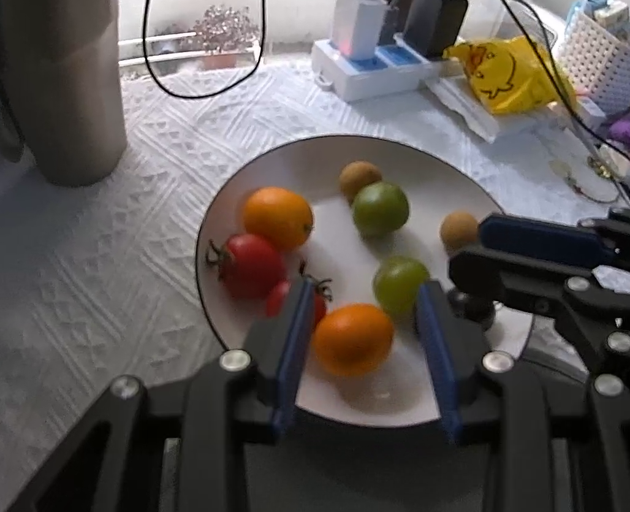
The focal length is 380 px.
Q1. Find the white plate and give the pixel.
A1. <341, 164>

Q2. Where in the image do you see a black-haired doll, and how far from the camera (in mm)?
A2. I don't see a black-haired doll.

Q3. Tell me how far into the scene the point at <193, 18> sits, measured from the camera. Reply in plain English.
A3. Roughly 1371 mm.

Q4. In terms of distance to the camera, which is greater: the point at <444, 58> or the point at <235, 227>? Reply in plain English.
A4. The farther one is the point at <444, 58>.

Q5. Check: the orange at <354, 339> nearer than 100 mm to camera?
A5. No

